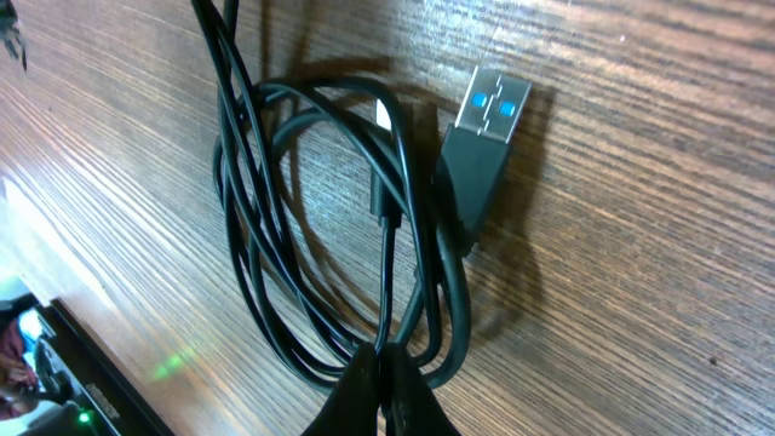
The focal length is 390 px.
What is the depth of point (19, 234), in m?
0.396
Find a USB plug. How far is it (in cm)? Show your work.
Position in the image: (472, 162)
Endpoints: (442, 150), (504, 170)
Size in pixels = √((504 - 442)² + (170 - 150)²) = 65 px
True size ≈ 1.4 cm
Depth = focal length × true size / size in pixels = 390 × 1.4 / 65 = 8.4 cm
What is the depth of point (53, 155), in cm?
26.8
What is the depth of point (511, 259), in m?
0.100
